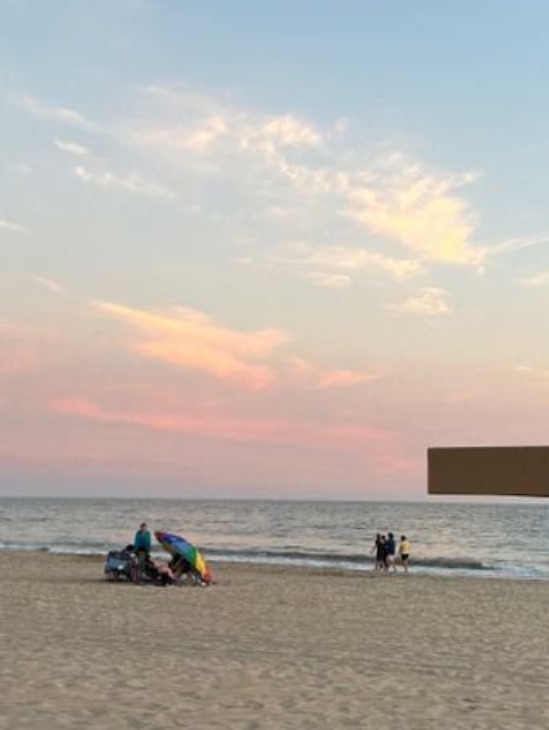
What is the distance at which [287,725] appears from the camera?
976cm

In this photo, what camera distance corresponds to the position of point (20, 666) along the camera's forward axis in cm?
1304

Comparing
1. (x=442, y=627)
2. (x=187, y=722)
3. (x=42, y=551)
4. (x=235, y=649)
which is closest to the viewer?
(x=187, y=722)

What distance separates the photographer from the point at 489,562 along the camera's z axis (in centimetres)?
4086

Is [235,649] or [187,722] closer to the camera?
[187,722]

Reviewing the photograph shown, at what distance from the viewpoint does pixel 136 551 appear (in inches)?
1043

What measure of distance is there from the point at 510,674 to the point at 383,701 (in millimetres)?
2685

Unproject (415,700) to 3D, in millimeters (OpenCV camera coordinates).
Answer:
(1433, 3374, 11211)

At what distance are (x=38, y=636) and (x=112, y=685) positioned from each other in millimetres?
4404

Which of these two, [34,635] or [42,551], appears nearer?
[34,635]

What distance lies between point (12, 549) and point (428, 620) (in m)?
29.3

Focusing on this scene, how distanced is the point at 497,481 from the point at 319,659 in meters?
10.1

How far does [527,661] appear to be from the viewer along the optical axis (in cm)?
1424

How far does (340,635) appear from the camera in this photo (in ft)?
55.3

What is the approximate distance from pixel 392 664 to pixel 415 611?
7603 millimetres

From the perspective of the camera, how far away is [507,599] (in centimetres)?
2422

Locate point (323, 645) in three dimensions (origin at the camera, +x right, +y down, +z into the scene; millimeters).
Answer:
(701, 3921, 15664)

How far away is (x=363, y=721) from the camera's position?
10.00 m

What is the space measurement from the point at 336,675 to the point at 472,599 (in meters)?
11.9

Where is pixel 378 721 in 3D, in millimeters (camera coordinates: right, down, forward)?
(940, 3184, 9993)

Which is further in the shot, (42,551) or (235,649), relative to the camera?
(42,551)

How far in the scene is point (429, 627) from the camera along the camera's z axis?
60.4 feet

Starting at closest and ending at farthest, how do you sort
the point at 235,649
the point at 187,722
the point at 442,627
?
the point at 187,722
the point at 235,649
the point at 442,627
